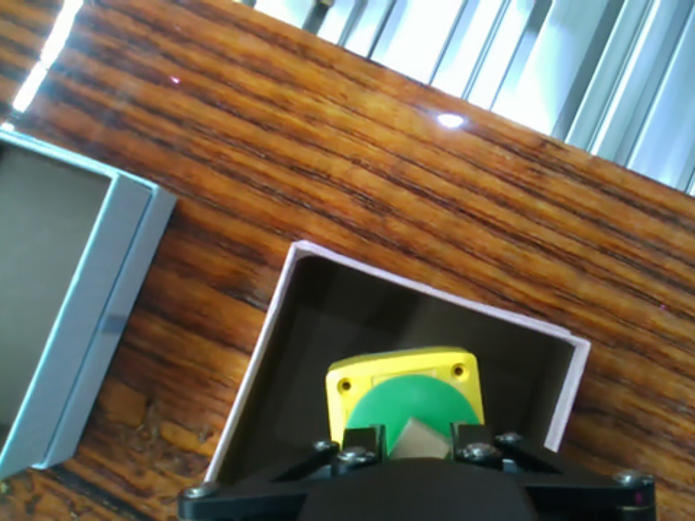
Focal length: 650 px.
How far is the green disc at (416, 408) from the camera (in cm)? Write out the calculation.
True size ≈ 4.9 cm
Edges: (346, 426), (463, 397)
Size in pixels = √((463 - 346)² + (426 - 397)²) = 121 px
Depth = focal length · true size / size in pixels = 650 · 4.9 / 121 = 26.3 cm
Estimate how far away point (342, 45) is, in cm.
38.1
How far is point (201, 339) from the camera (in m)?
0.360
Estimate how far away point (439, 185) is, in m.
0.375
